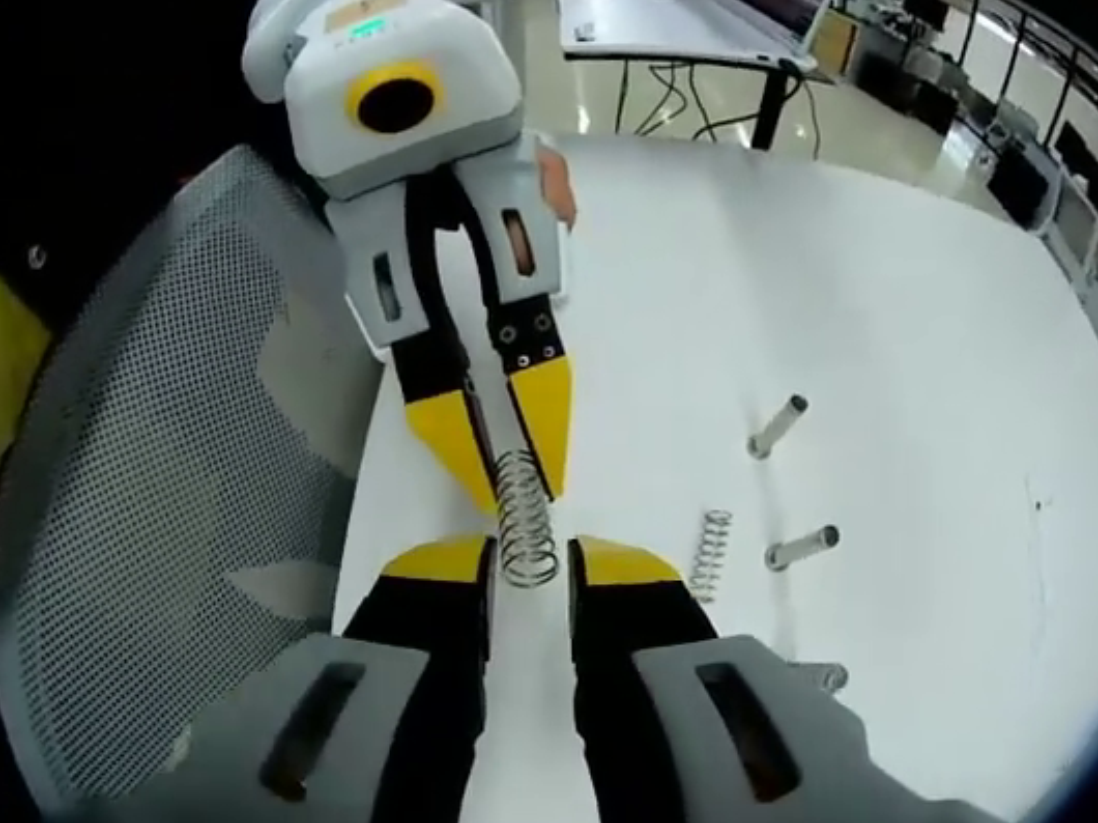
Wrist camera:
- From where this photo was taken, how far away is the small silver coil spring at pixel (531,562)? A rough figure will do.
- About 12 centimetres
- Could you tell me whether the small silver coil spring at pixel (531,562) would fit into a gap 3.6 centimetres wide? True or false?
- True
